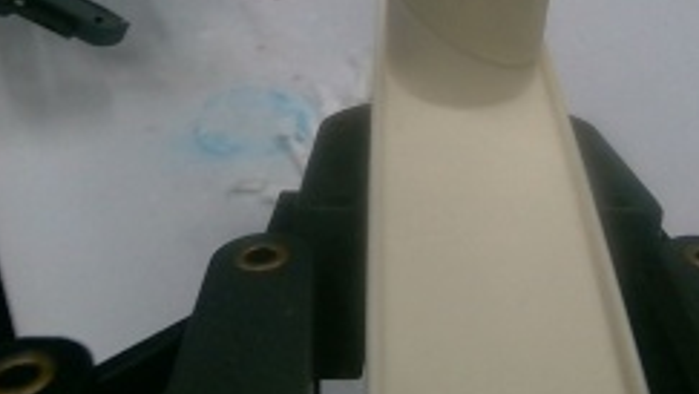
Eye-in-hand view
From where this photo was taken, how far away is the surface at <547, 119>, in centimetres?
8.8 centimetres
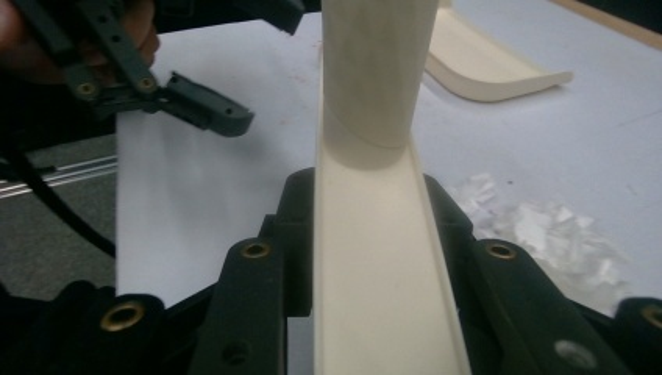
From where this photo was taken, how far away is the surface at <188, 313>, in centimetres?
6.7 centimetres
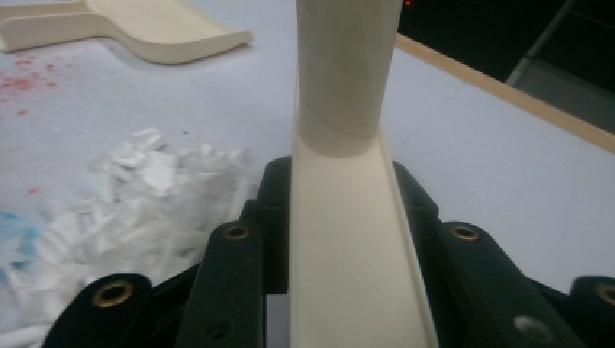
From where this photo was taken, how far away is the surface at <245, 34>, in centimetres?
28.5 centimetres
